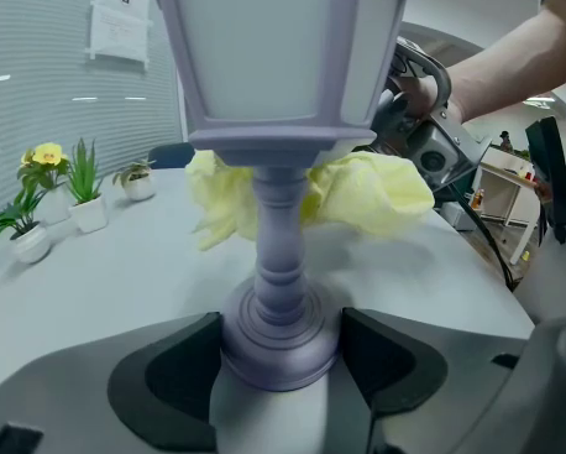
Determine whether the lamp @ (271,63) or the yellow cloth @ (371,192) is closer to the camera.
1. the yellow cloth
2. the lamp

2

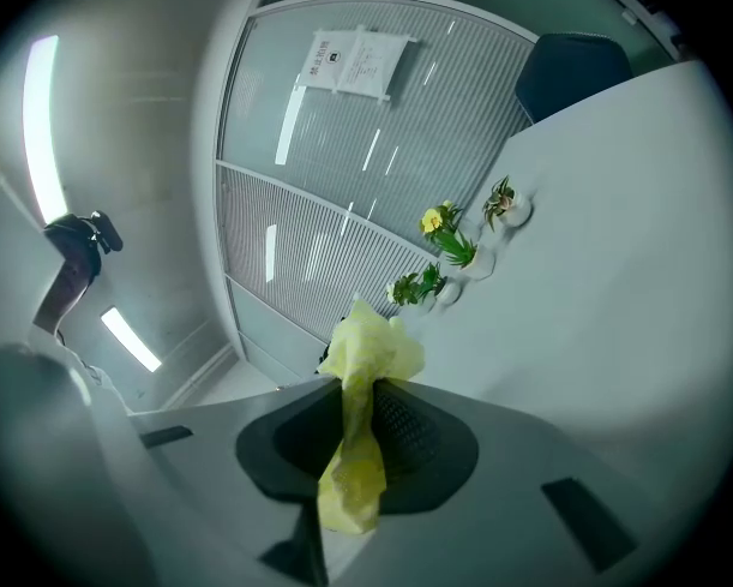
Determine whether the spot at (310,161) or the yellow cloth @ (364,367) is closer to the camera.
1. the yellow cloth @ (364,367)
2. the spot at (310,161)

1

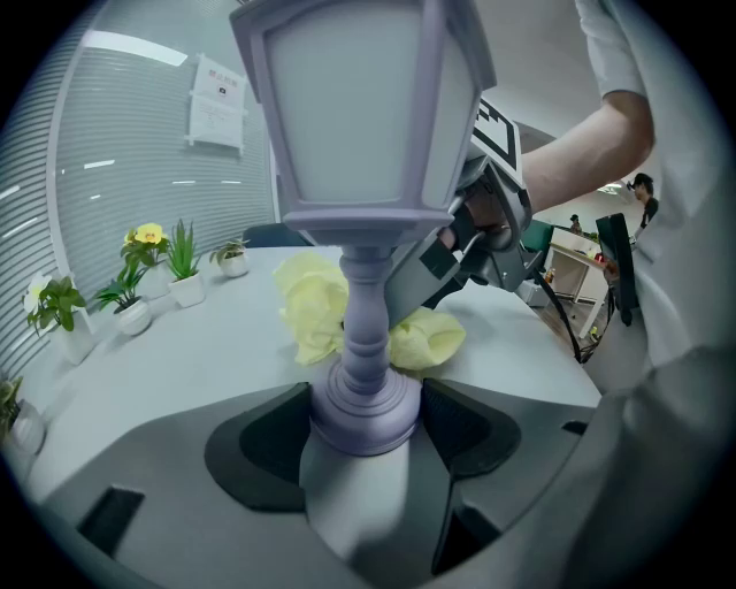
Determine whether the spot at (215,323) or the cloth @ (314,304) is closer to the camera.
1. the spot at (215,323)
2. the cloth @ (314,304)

2

